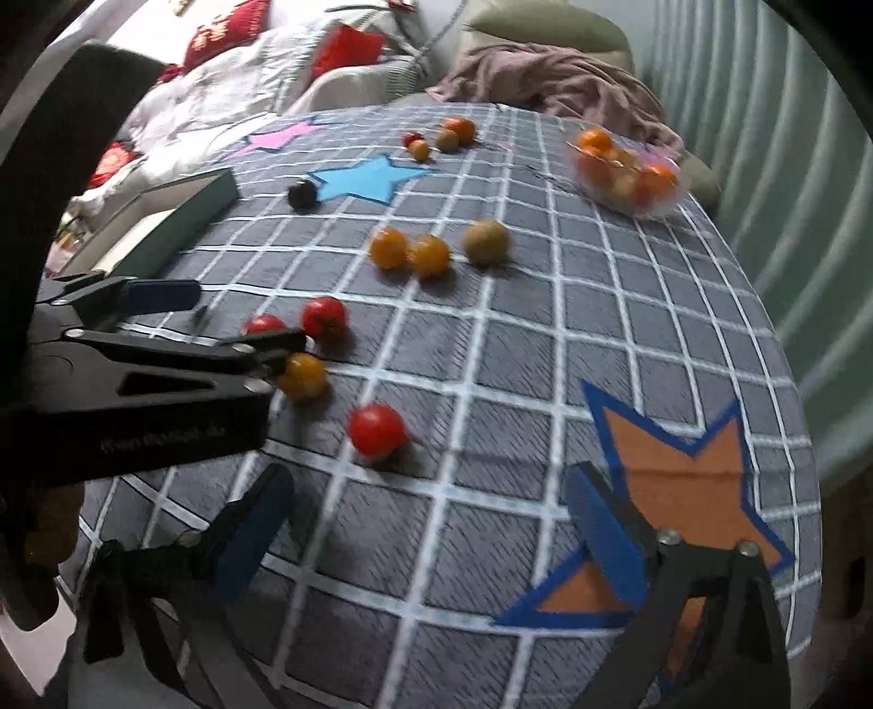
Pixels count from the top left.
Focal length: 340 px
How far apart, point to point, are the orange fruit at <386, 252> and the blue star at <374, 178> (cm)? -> About 14.2 centimeters
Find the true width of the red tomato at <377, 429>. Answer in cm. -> About 1.9 centimeters
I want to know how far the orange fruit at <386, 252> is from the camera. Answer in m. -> About 0.171 meters
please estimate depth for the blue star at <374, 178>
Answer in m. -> About 0.260 meters
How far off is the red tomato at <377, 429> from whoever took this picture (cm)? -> About 11.0 centimeters
